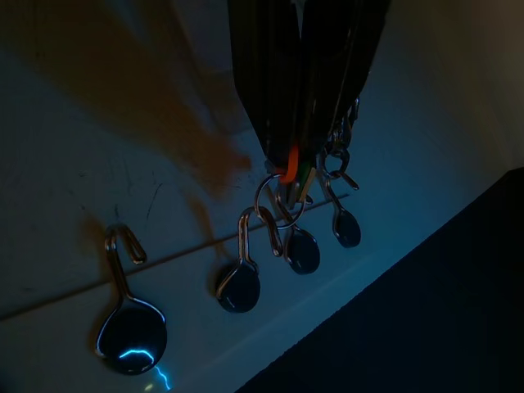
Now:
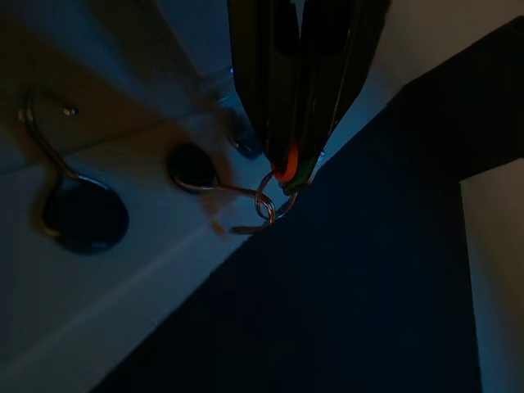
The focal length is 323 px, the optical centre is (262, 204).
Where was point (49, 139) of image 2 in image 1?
[121, 263]
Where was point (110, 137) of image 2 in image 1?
[171, 259]
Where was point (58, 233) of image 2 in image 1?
[106, 356]
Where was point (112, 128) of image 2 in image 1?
[176, 249]
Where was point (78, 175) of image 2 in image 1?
[133, 298]
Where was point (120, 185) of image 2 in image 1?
[168, 305]
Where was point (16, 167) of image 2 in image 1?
[90, 289]
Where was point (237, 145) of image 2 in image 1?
[289, 261]
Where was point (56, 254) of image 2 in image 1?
[99, 369]
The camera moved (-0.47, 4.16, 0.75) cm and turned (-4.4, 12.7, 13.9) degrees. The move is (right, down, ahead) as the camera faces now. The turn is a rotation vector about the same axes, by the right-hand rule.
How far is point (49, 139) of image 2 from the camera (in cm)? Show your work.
Match in image 1: (121, 263)
Lens distortion: small
Without the rotation = (121, 263) rotated by (4.4, -12.7, -13.9) degrees = (48, 289)
Parallax in y = 289 - 139 = 150 px
Pixels from centre = 289 - 204 = 85 px
Depth = (focal length × move down - pixels from centre × move ahead) / parallax = (323 × 4.16 - 85 × 0.75) / 150 = (1343.68 - 63.75) / 150 = 1279.93 / 150 = 8.5 cm
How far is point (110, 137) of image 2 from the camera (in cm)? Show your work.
Match in image 1: (171, 259)
Lens distortion: small
Without the rotation = (171, 259) rotated by (4.4, -12.7, -13.9) degrees = (104, 268)
Parallax in y = 268 - 137 = 131 px
Pixels from centre = 268 - 204 = 64 px
Depth = (focal length × move down - pixels from centre × move ahead) / parallax = (323 × 4.16 - 64 × 0.75) / 131 = (1343.68 - 48) / 131 = 1295.68 / 131 = 9.9 cm
